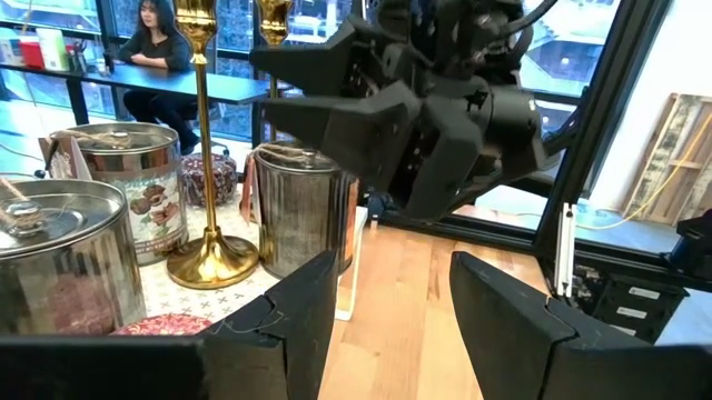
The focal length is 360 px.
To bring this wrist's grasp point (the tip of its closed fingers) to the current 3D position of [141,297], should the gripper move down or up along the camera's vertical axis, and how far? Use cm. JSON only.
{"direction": "down", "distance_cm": 3.3}

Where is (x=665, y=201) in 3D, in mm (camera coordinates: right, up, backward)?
(2560, 17, -2974)

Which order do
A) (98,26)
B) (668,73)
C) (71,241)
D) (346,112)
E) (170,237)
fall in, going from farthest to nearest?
1. (98,26)
2. (668,73)
3. (170,237)
4. (346,112)
5. (71,241)

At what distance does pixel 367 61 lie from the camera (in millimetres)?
268

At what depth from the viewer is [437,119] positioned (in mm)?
186

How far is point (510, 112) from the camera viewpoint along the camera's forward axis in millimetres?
230

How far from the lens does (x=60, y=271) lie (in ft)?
0.476

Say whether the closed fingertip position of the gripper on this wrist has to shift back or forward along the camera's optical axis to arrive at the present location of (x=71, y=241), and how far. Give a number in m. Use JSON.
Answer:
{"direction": "forward", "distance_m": 0.037}

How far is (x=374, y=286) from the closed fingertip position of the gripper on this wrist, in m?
0.433

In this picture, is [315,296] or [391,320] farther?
[391,320]

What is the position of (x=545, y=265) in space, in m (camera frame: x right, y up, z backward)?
(0.328, -0.108, -0.631)

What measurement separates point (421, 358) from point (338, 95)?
1.027 ft

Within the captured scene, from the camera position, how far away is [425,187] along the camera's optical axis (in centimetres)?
19.8

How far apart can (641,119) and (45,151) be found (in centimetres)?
374.7

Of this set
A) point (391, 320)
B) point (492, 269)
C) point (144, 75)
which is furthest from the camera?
point (144, 75)

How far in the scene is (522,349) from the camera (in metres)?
0.067

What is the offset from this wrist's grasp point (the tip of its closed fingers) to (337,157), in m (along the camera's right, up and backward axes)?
(-0.023, 0.046, -0.097)

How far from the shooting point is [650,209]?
304.0 cm

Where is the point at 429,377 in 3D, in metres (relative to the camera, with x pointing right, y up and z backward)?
(0.078, -0.191, -0.395)

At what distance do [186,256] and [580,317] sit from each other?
279 millimetres

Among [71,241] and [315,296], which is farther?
[71,241]

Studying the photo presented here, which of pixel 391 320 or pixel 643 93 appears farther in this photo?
pixel 643 93

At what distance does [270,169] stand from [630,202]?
374.4 cm

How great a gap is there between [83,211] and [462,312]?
184 mm

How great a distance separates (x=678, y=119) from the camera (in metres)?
2.804

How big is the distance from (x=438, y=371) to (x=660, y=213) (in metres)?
3.585

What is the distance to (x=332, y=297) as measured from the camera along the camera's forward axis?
0.303 ft
